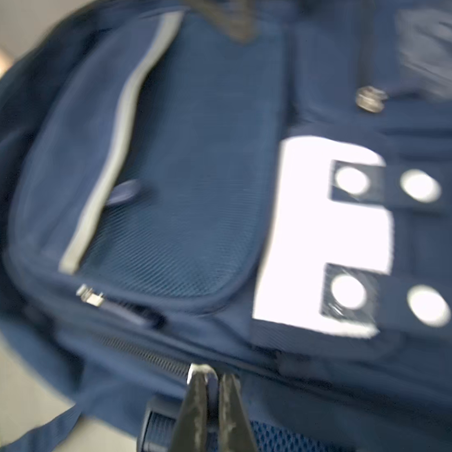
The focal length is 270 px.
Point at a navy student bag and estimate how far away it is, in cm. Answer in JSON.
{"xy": [285, 194], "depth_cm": 15.9}
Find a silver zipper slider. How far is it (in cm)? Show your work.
Pixel: (370, 97)
Opposite edges: (356, 93), (384, 104)
Size in pixels = √((384 - 356)² + (104 - 93)²) = 30 px
Physical size ≈ 1.7 cm
Distance from the camera = focal length · physical size / size in pixels = 270 · 1.7 / 30 = 15.3 cm
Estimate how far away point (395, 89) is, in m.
0.168
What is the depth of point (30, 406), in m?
0.228
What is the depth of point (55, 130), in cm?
19.1
